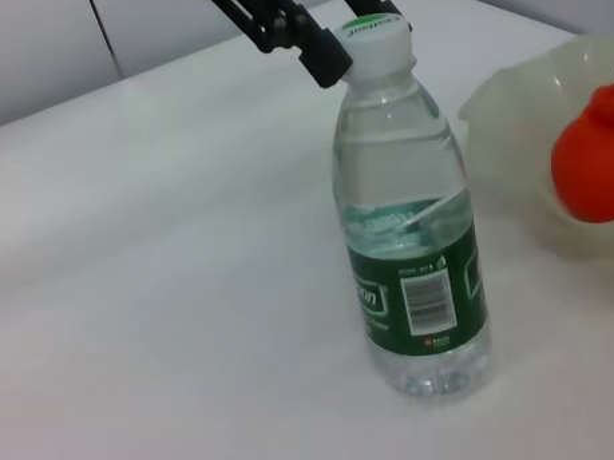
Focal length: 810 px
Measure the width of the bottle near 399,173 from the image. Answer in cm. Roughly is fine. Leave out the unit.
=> 6
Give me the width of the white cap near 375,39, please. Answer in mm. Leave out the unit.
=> 26
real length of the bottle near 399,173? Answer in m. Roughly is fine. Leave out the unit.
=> 0.18
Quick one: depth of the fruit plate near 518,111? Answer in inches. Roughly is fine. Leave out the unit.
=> 21
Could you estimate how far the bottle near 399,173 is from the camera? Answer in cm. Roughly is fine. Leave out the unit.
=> 34
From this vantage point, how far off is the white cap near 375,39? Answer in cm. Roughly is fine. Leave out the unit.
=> 33
